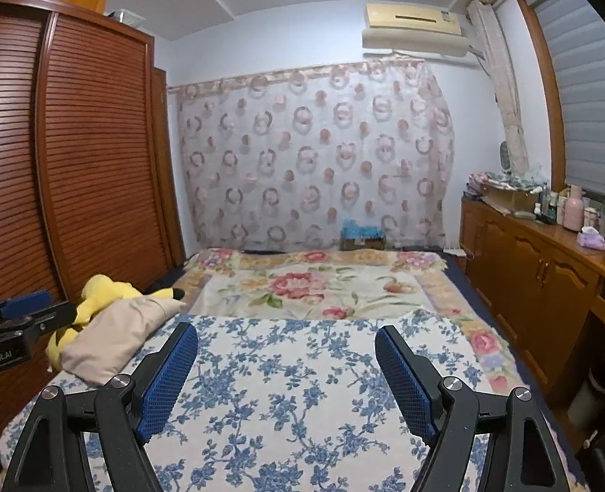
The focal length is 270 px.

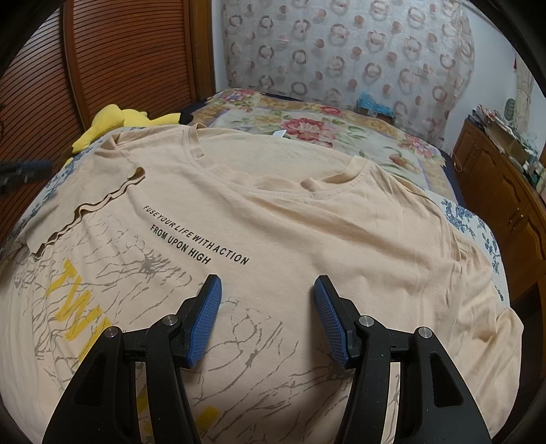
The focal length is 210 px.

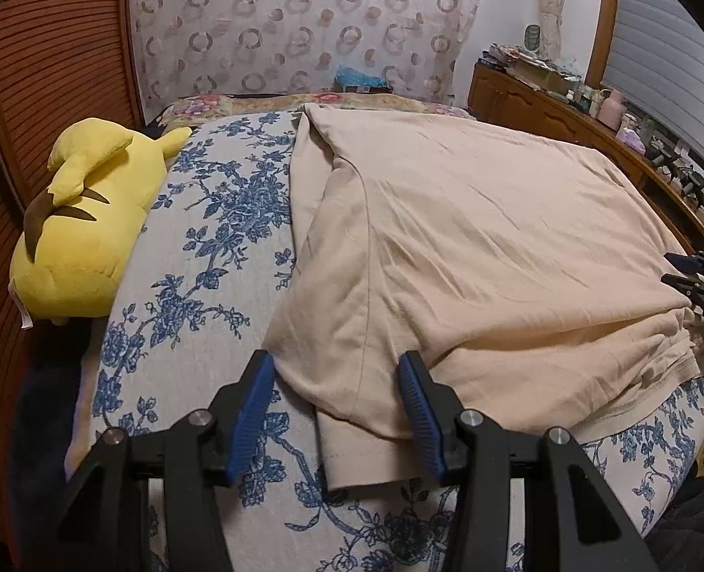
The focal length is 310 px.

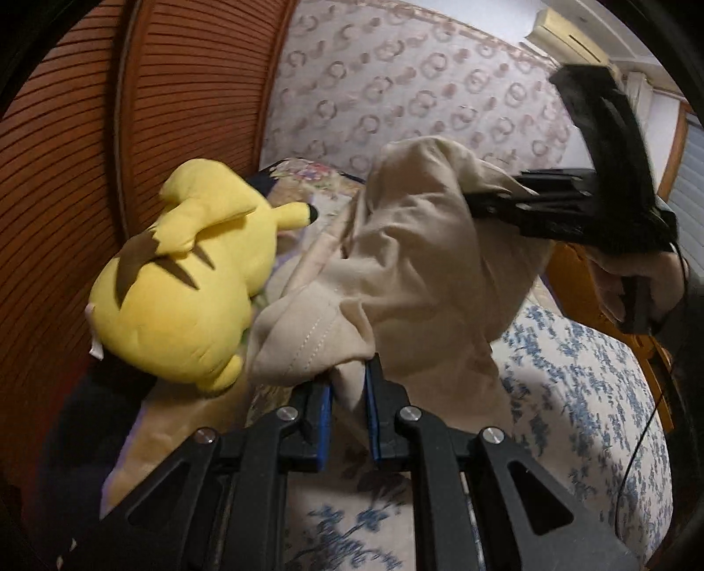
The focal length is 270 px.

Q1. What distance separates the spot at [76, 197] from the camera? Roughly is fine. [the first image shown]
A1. 773 millimeters

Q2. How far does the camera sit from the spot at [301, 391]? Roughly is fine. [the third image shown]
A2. 114 millimeters

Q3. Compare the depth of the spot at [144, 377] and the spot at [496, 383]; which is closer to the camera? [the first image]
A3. The spot at [144, 377]

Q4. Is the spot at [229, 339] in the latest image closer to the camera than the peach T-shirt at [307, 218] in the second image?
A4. No

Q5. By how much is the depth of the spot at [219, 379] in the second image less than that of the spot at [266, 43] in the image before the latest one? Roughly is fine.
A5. 1346 millimeters

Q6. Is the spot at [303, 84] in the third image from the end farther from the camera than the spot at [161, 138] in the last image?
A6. Yes

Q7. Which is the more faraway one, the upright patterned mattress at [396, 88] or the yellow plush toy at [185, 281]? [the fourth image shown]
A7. The upright patterned mattress

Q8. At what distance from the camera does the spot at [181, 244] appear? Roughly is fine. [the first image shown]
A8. 2384 millimeters

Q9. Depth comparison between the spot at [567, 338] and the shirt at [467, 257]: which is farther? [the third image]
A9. The shirt at [467, 257]

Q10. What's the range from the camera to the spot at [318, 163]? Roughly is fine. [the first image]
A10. 2093 millimeters

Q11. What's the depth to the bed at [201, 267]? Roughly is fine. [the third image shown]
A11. 156 millimeters

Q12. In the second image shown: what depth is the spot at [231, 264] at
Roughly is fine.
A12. 134 millimeters

